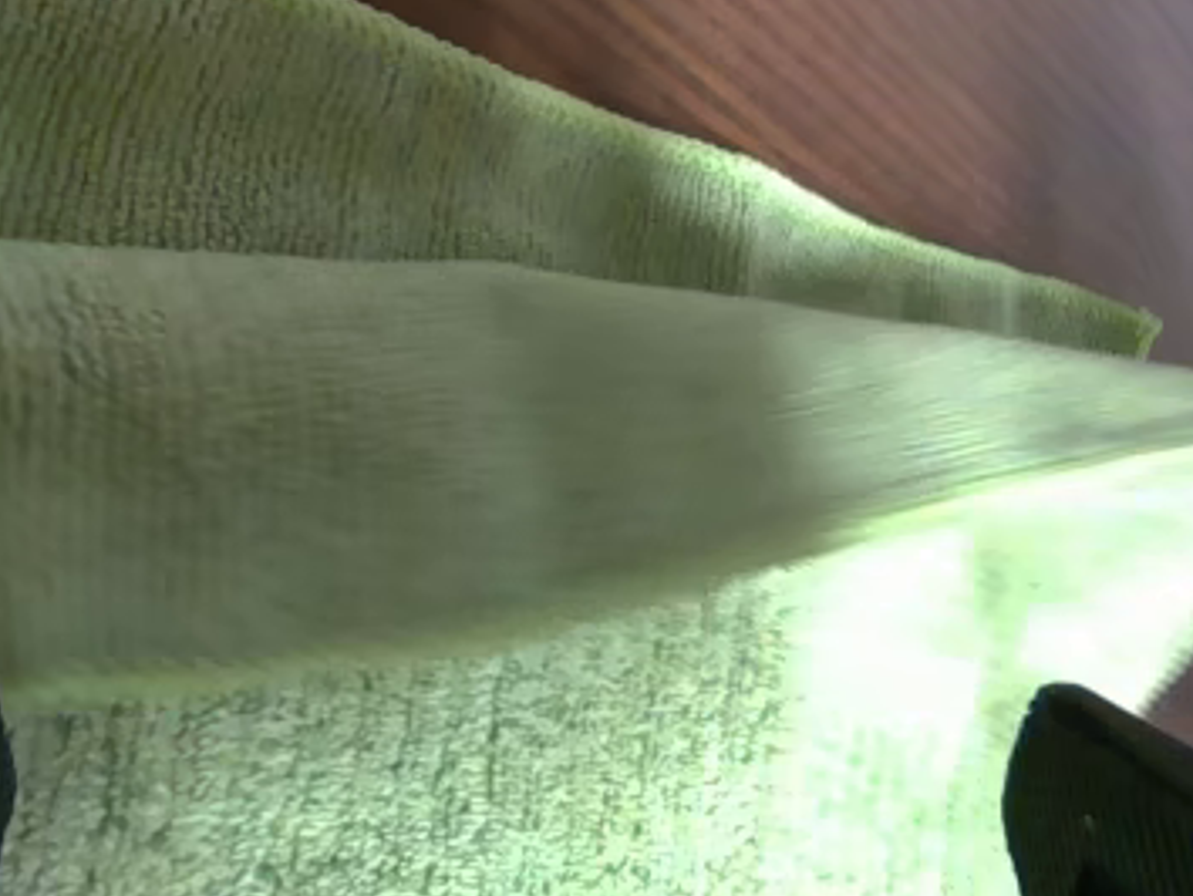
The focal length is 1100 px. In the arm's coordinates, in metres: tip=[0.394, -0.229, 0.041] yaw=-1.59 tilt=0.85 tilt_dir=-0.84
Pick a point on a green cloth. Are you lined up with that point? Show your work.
Green cloth: at (58, 328)
Going straight down, the gripper lands at: (244, 653)
Gap right in the image ~ -0.024 m
Gap up in the image ~ 0.038 m
Image right, in the arm's axes = (cos(yaw), sin(yaw)) = (cos(-1.59), sin(-1.59)) = (-0.019, -1.000)
Image up, in the arm's axes = (-sin(yaw), cos(yaw)) = (1.000, -0.019)
Move = gap right * image right + gap up * image up = -0.024 * (-0.019, -1.000) + 0.038 * (1.000, -0.019) = (0.038, 0.023) m
Goal = tip + move = (0.394, -0.229) + (0.038, 0.023) = (0.432, -0.206) m
Distance to move = sqrt(0.038**2 + 0.023**2) = 0.044 m
Lined up (within 0.02 m)? 0.044 >= 0.02, so no
